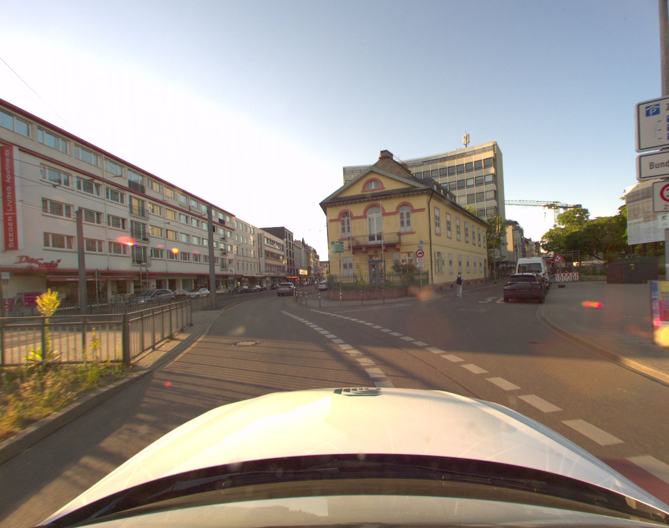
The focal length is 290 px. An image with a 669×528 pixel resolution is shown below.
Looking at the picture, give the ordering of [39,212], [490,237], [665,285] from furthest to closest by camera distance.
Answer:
[490,237], [39,212], [665,285]

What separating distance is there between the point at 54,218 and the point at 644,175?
3692 centimetres

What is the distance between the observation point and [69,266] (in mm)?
27676

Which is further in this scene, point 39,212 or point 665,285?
point 39,212

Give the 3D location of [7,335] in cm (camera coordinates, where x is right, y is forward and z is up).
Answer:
(-581, 555, -128)

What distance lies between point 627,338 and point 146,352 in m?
10.1

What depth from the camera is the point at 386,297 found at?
20032mm

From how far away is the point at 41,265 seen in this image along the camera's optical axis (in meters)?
23.6

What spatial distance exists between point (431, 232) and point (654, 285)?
15.6 meters

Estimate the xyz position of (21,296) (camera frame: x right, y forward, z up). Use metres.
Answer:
(-23.53, 23.56, -2.45)

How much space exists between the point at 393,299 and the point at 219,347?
1355 cm

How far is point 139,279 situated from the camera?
3736cm

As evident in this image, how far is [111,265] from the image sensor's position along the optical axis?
32.0 metres

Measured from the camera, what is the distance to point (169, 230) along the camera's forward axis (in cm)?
4209

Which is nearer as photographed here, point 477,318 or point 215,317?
point 477,318

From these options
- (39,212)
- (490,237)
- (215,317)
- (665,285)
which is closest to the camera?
(215,317)

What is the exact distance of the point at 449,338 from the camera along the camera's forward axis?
6.79 metres

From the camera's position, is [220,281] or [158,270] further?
[220,281]

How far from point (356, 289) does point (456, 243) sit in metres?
16.9

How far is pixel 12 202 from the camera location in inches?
907

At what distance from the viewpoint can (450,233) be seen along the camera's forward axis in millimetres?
30003

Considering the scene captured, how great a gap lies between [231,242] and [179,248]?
17300mm

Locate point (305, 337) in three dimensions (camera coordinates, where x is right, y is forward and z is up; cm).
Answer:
(-72, 758, -190)
